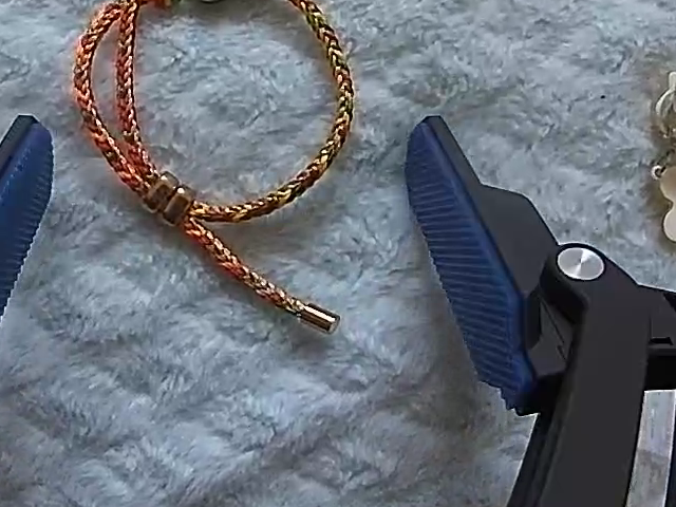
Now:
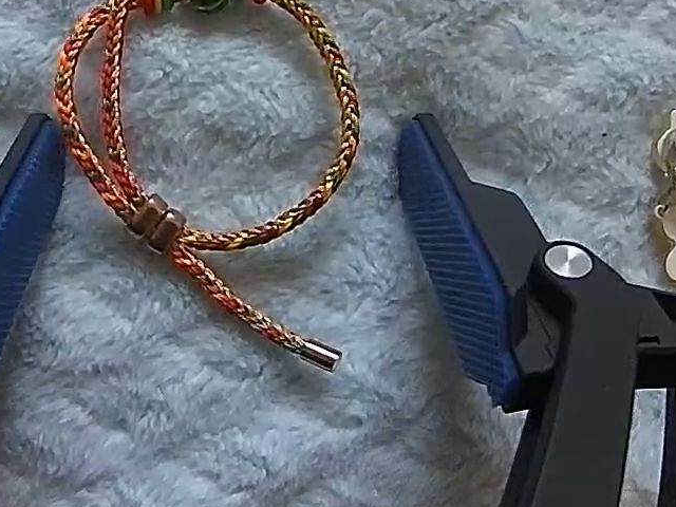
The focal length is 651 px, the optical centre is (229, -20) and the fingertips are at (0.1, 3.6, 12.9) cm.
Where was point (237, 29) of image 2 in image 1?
[239, 15]
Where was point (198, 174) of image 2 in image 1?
[206, 151]
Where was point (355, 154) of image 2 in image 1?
[350, 128]
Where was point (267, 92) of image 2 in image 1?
[267, 72]
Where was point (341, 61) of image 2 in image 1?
[336, 42]
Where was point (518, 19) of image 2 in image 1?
out of view
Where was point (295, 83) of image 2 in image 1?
[293, 63]
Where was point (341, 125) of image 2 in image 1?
[335, 101]
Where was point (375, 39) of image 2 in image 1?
[371, 14]
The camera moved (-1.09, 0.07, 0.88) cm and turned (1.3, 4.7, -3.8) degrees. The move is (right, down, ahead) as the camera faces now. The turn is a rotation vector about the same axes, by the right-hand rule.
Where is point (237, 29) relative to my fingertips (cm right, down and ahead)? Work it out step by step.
Match in image 1: (239, 15)
Lens distortion: small
Without the rotation = (239, 15) rotated by (-1.3, -4.7, 3.8) degrees = (183, 29)
Shift in x = 183 − 237 = -54 px
Pixels from centre = 183 − 229 = -46 px
Depth = (focal length × move right − pixels from centre × move ahead) / shift = (651 × (-1.09) − (-46) × 0.88) / (-54) = (-709.59 − (-40.48)) / (-54) = -669.11 / (-54) = 12.4 cm
Right of the camera = (x − centre x) × depth / focal length = (237 − 229) × 12.4 / 651 = 0.2 cm
Down from the camera = (y − centre y) × depth / focal length = (29 − (-20)) × 12.4 / 651 = 0.9 cm
From the fingertips = (right, down, depth) − fingertips = (0.2, 0.9, 12.4) − (0.1, 3.6, 12.9) = (0.1, -2.7, -0.5) cm
Is that point where the fingertips would close? no
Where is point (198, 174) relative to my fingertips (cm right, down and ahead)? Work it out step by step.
Match in image 1: (206, 151)
Lens distortion: small
Without the rotation = (206, 151) rotated by (-1.3, -4.7, 3.8) degrees = (140, 164)
Shift in x = 140 − 198 = -58 px
Pixels from centre = 140 − 229 = -89 px
Depth = (focal length × move right − pixels from centre × move ahead) / shift = (651 × (-1.09) − (-89) × 0.88) / (-58) = (-709.59 − (-78.32)) / (-58) = -631.27 / (-58) = 10.9 cm
Right of the camera ≈ -0.5 cm
Down from the camera ≈ 3.4 cm
From the fingertips = (right, down, depth) − fingertips = (-0.5, 3.4, 10.9) − (0.1, 3.6, 12.9) = (-0.6, -0.2, -2.0) cm
Is that point where the fingertips would close? yes
